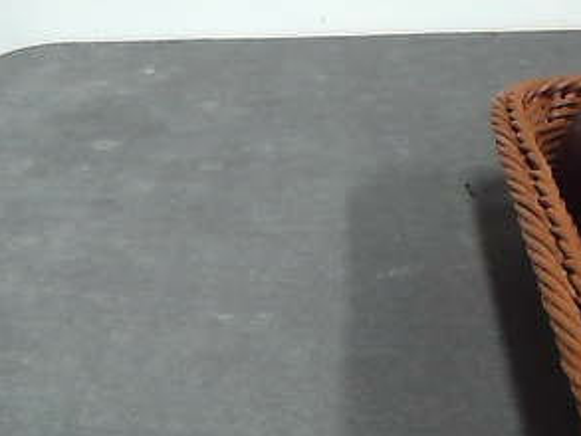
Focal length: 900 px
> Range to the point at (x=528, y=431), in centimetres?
It's roughly 30.8 centimetres from the lens.
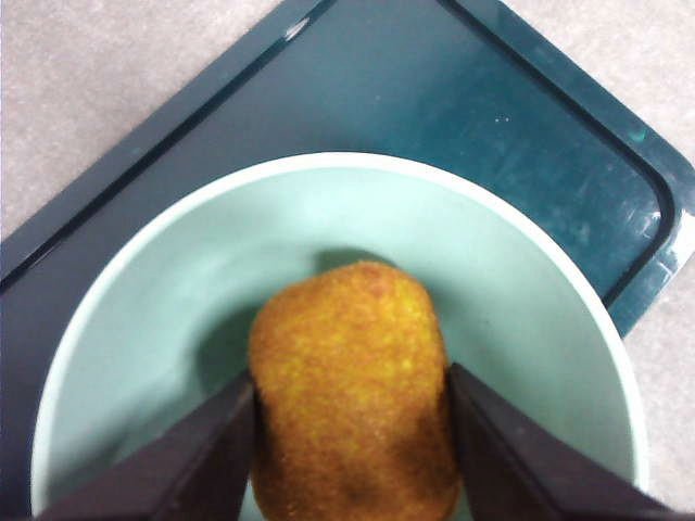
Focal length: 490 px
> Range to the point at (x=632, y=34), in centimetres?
It's roughly 18.8 centimetres from the lens.
